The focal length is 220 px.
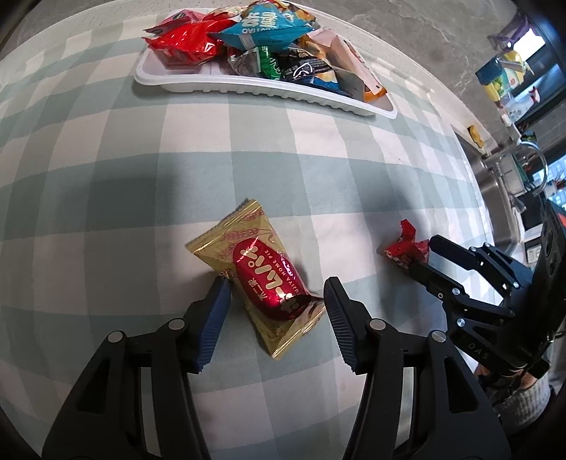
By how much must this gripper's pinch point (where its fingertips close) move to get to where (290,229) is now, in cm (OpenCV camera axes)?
(1.0, -3.3, 1.8)

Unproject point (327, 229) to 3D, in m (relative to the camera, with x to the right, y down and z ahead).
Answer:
(0.038, 0.002, 0.158)

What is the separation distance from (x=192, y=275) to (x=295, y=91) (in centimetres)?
16.0

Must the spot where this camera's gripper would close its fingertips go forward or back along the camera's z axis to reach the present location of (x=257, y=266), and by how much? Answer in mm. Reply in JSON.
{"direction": "back", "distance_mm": 18}

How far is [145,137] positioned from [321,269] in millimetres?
162

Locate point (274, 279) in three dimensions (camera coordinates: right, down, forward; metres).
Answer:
(-0.001, 0.027, 0.112)

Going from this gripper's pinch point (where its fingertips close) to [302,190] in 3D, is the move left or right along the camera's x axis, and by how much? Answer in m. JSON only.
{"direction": "right", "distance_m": 0.020}

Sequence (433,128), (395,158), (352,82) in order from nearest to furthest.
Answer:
(352,82) → (395,158) → (433,128)

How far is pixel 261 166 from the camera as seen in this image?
0.511ft

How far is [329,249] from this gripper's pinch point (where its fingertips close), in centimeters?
4.8

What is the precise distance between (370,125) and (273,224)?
0.18m

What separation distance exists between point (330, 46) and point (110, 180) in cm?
25.9

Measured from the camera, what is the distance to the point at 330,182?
17.3cm

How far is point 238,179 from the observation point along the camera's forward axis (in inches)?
5.78

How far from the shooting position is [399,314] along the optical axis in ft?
0.53

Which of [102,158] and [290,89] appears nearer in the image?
[102,158]

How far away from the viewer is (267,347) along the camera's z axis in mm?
114

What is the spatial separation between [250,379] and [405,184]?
23.5 cm

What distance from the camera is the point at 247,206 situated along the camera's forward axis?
13.6 centimetres

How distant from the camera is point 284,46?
140 mm

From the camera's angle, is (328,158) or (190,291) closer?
(190,291)

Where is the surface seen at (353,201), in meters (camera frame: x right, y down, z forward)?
(0.065, -0.021, 0.175)

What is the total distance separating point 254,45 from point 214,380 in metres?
0.25

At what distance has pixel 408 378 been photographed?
145 mm

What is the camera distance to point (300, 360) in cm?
12.5

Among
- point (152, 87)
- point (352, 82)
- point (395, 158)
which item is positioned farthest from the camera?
point (395, 158)

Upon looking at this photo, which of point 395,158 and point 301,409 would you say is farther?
point 395,158
